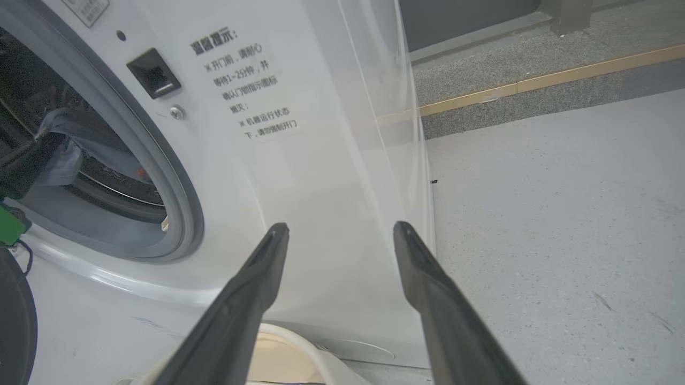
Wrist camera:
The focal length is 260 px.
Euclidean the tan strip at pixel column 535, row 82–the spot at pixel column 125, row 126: 0.901 m.
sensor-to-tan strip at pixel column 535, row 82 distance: 0.697 m.
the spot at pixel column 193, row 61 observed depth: 0.117 m.
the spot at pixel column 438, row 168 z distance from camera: 0.761 m.
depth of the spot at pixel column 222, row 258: 0.297 m.
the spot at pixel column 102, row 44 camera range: 0.140 m.
